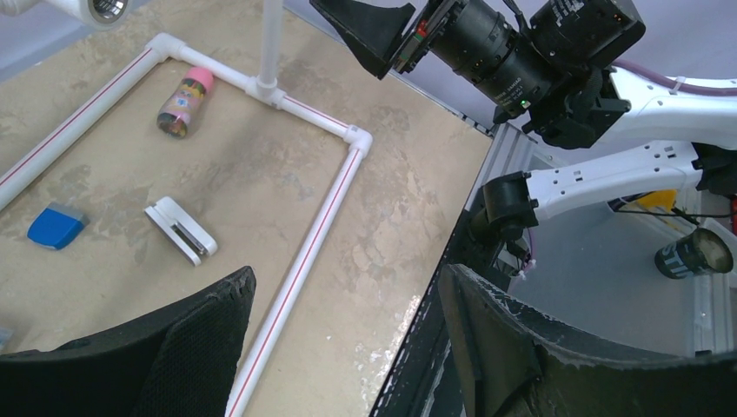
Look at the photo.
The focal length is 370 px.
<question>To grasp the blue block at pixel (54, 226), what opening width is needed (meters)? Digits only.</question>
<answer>0.049</answer>
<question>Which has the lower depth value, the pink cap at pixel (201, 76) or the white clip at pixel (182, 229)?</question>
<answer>white clip</answer>
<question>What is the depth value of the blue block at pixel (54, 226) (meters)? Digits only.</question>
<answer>0.459</answer>
